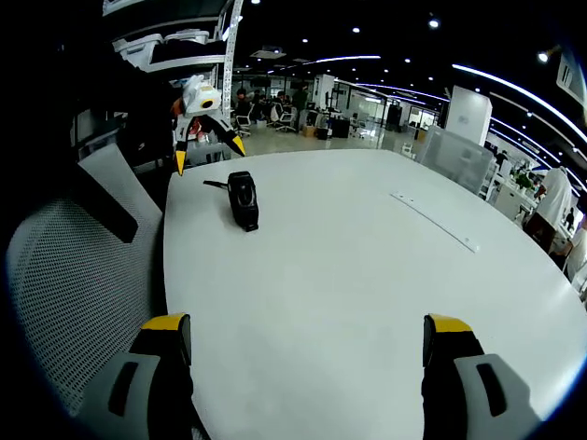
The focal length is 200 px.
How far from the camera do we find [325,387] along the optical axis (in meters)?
0.149

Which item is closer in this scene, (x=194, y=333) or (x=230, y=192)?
(x=194, y=333)

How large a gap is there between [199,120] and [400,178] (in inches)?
27.39

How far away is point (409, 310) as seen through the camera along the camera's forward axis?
22.6 cm

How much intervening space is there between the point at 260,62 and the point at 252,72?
42.5cm

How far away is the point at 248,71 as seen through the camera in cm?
500.3

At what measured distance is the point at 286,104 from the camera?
16.254 ft

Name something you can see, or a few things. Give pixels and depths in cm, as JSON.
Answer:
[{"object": "tape measure", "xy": [244, 199], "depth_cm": 34.1}]

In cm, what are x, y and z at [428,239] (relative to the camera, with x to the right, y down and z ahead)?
(30.4, 4.2, 37.0)

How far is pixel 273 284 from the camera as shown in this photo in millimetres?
263

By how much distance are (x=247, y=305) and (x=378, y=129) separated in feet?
20.401

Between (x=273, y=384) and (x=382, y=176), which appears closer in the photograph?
(x=273, y=384)

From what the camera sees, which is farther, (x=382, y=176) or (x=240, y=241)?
(x=382, y=176)

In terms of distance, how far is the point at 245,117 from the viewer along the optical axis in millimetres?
4123

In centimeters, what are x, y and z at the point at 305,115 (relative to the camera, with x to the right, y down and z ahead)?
(29.8, -277.8, 471.0)

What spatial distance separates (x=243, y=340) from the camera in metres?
0.190

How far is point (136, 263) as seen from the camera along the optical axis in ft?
0.764

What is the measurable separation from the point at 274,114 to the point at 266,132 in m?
0.638
